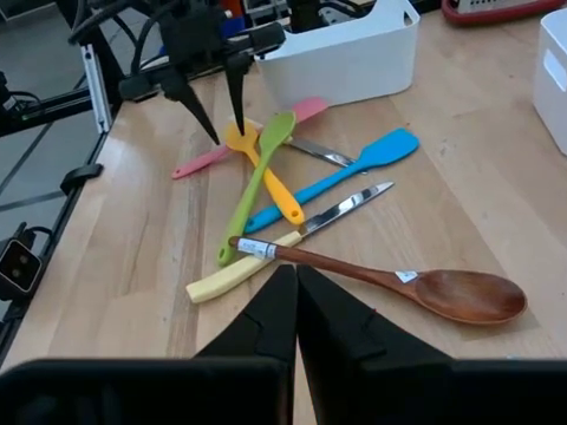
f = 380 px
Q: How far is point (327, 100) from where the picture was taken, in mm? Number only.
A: 502
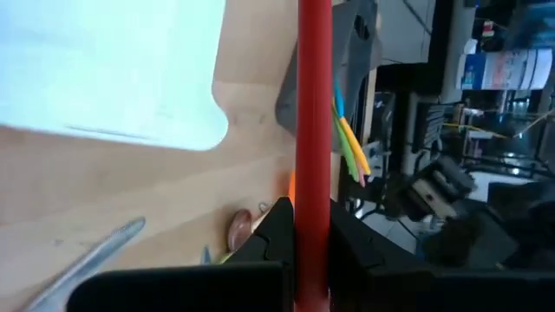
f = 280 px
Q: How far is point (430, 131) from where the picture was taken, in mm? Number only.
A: 853
